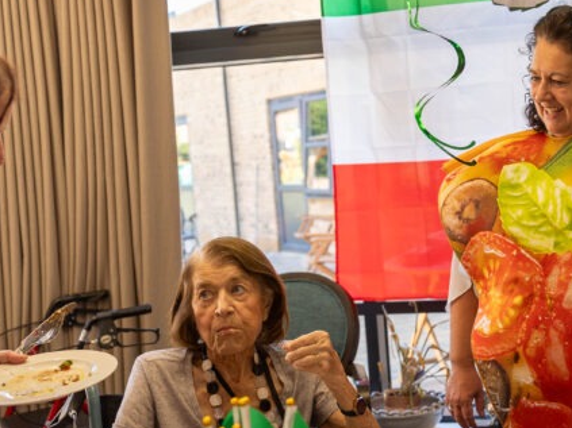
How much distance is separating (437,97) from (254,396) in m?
1.54

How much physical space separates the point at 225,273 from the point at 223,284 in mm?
24

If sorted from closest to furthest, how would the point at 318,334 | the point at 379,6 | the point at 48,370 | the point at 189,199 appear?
1. the point at 318,334
2. the point at 48,370
3. the point at 379,6
4. the point at 189,199

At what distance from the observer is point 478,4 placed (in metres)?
3.13

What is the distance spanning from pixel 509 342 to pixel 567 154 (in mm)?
441

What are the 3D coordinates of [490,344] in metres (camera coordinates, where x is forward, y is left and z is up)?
(2.05, -0.46, -0.29)

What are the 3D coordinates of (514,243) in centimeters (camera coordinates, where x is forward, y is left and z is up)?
(206, -51, -7)

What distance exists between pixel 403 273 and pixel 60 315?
116 cm

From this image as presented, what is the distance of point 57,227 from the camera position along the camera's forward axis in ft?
11.7

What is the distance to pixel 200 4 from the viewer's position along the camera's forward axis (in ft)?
12.7

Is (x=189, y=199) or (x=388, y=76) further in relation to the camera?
(x=189, y=199)

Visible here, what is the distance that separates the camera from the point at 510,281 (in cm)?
206

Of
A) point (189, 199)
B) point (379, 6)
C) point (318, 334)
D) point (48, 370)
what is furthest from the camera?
point (189, 199)

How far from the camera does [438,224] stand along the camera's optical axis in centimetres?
322

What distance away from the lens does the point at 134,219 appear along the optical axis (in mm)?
3494

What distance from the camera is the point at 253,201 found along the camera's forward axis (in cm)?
410

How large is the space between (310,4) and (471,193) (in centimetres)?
175

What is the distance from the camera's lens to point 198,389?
6.42 ft

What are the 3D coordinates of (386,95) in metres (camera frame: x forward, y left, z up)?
(3.24, -0.35, 0.41)

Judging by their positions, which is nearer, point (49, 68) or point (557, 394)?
point (557, 394)

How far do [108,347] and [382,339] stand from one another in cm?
102

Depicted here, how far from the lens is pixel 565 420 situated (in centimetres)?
199
